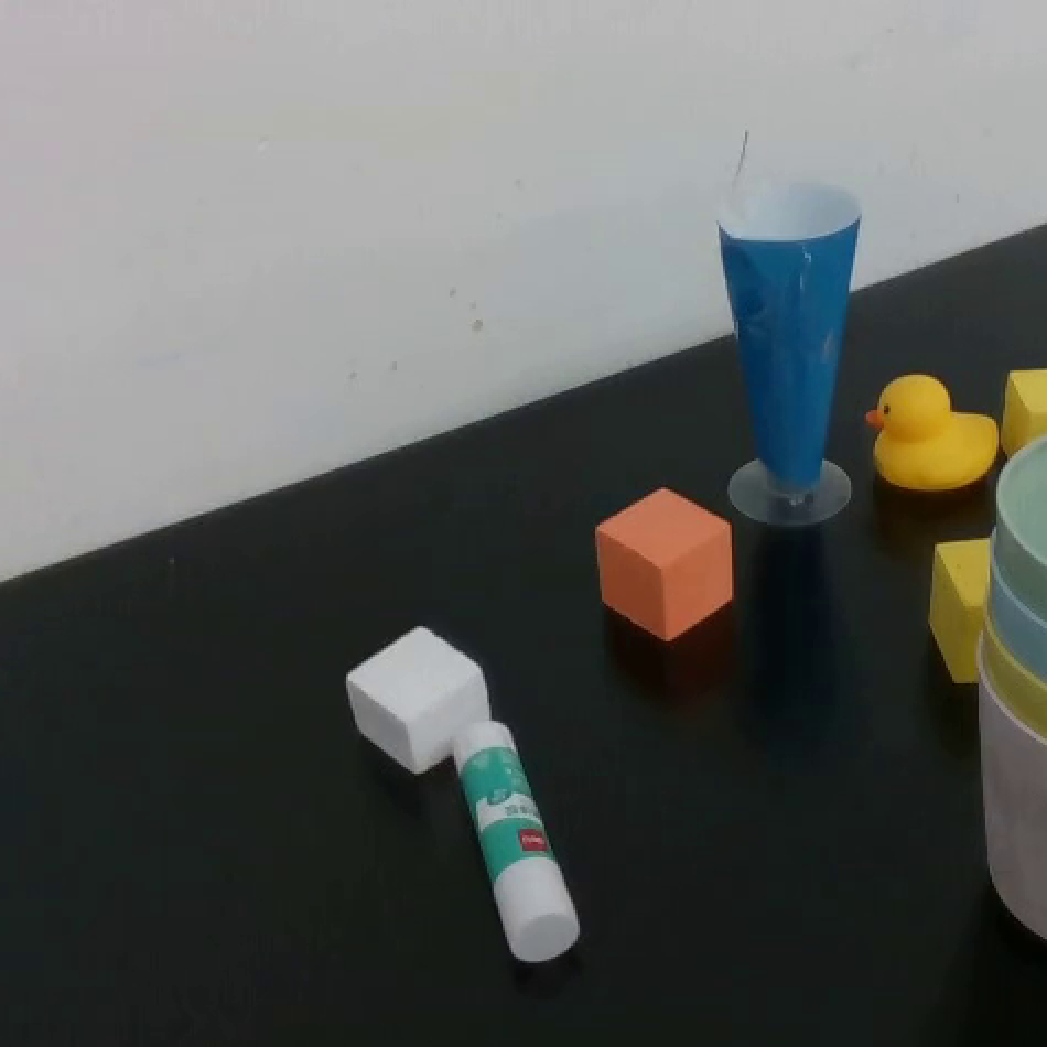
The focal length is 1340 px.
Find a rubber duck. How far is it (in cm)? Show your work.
Location: (933, 450)
Edge pixels: (878, 405), (978, 478)
Size in pixels = √((978 - 878)² + (478 - 405)²) = 124 px
Physical size ≈ 5.3 cm
Distance from the camera = focal length · physical size / size in pixels = 1340 · 5.3 / 124 = 57.3 cm
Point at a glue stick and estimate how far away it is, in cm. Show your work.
Location: (532, 898)
Edge pixels: (484, 850), (543, 831)
Size in pixels = √((543 - 484)² + (850 - 831)²) = 62 px
Physical size ≈ 1.8 cm
Distance from the camera = focal length · physical size / size in pixels = 1340 · 1.8 / 62 = 38.9 cm
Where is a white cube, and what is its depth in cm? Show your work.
Location: (419, 693)
Edge pixels: (374, 741), (461, 653)
Size in pixels = √((461 - 374)² + (741 - 653)²) = 124 px
Physical size ≈ 4.2 cm
Distance from the camera = focal length · physical size / size in pixels = 1340 · 4.2 / 124 = 45.4 cm
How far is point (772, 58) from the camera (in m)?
0.664
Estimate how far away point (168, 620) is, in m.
0.537
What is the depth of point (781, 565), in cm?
54.4
